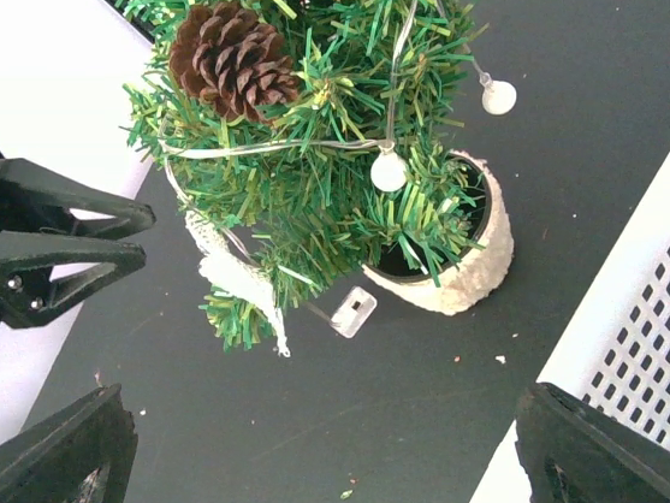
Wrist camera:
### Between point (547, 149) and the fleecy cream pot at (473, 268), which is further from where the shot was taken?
Point (547, 149)

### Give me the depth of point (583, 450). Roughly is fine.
About 7 centimeters

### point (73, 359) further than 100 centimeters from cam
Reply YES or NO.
NO

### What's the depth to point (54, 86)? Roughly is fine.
About 69 centimeters

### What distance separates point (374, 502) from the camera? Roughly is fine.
About 31 centimeters

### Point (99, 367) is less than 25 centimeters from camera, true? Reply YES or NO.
NO

